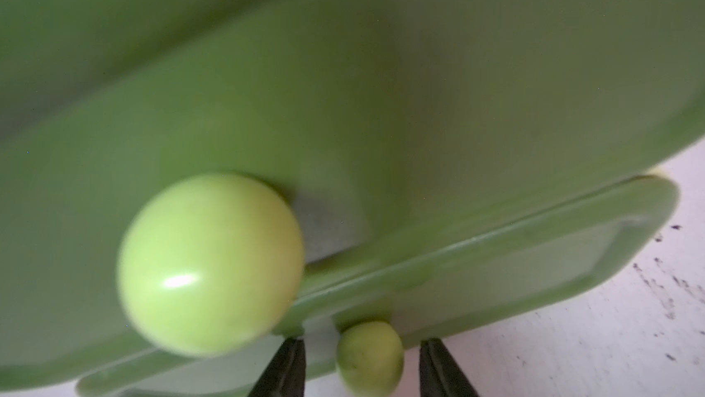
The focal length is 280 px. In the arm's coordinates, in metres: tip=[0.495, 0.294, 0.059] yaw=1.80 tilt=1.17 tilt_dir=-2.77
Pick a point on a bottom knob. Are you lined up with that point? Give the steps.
Bottom knob: pixel (370, 363)
Spot straight below the gripper: (368, 355)
Offset right in the image: about 0.002 m
Offset up in the image: about -0.004 m
Image right, in the arm's axes = (cos(yaw), sin(yaw)) = (cos(1.80), sin(1.80)) = (-0.227, 0.974)
Image up, in the arm's axes = (-sin(yaw), cos(yaw)) = (-0.974, -0.227)
Move = offset right * image right + offset up * image up = 0.002 * (-0.227, 0.974) + (-0.004) * (-0.974, -0.227) = (0.003, 0.003) m
Goal = tip + move = (0.495, 0.294) + (0.003, 0.003) = (0.498, 0.297) m
Length of the move = sqrt(0.003^2 + 0.003^2) = 0.004 m
Lined up (within 0.02 m)? 0.004 < 0.02, so yes
